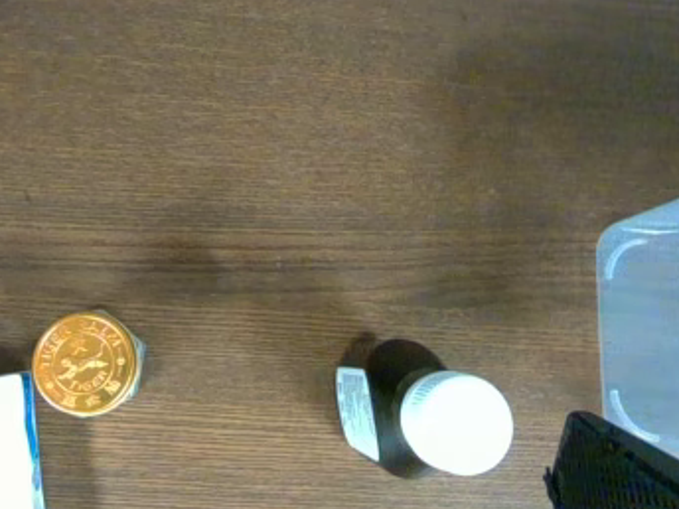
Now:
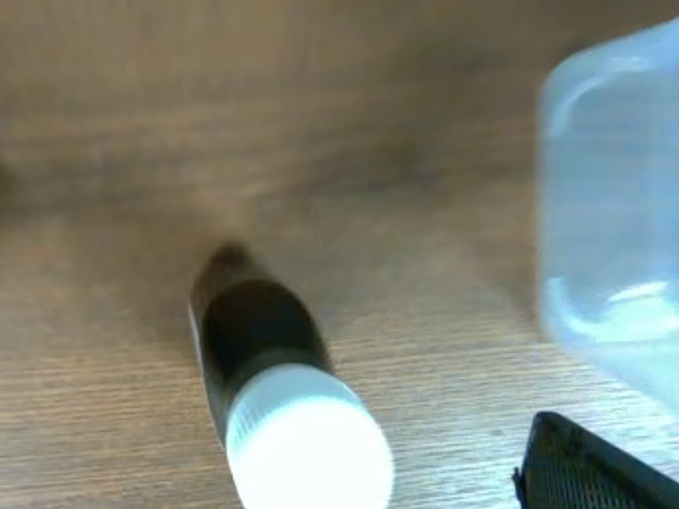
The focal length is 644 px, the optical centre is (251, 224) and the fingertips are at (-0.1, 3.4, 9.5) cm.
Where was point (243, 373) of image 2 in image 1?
[404, 384]
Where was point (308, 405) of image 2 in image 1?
[466, 382]
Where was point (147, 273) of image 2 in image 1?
[304, 348]
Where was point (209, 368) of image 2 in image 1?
[373, 395]
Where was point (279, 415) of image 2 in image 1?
[442, 387]
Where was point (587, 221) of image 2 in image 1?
[635, 347]
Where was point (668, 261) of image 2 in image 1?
out of view
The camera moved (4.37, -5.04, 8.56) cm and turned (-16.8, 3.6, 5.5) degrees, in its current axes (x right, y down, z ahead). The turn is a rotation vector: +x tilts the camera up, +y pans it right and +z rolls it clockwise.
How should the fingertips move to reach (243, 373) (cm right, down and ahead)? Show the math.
In image 1: (404, 384)
Lens distortion: small
Without the rotation = (404, 384) rotated by (16.8, -3.6, -5.5) degrees = (363, 179)
Shift in y = 179 - 373 = -194 px
Pixels from centre = 179 - 224 = -45 px
Depth = (focal length * move down - pixels from centre * move ahead) / shift = (644 * (-5.04) - (-45) * 8.56) / (-194) = (-3245.76 - (-385.2)) / (-194) = -2860.56 / (-194) = 14.7 cm
Right of the camera = (x - centre x) * depth / focal length = (243 - 251) * 14.7 / 644 = -0.2 cm
Down from the camera = (y - centre y) * depth / focal length = (373 - 224) * 14.7 / 644 = 3.4 cm
Offset = (right, down, depth) - fingertips = (-0.2, 3.4, 14.7) - (-0.1, 3.4, 9.5) = (-0.1, 0.0, 5.2) cm
Is that point where the fingertips would close? no
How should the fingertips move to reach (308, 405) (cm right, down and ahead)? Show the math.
In image 1: (466, 382)
Lens distortion: small
Without the rotation = (466, 382) rotated by (16.8, -3.6, -5.5) degrees = (422, 171)
Shift in y = 171 - 405 = -234 px
Pixels from centre = 171 - 224 = -53 px
Depth = (focal length * move down - pixels from centre * move ahead) / shift = (644 * (-5.04) - (-53) * 8.56) / (-234) = (-3245.76 - (-453.68)) / (-234) = -2792.08 / (-234) = 11.9 cm
Right of the camera = (x - centre x) * depth / focal length = (308 - 251) * 11.9 / 644 = 1.1 cm
Down from the camera = (y - centre y) * depth / focal length = (405 - 224) * 11.9 / 644 = 3.3 cm
Offset = (right, down, depth) - fingertips = (1.1, 3.3, 11.9) - (-0.1, 3.4, 9.5) = (1.2, -0.1, 2.4) cm
Is that point where the fingertips would close? no
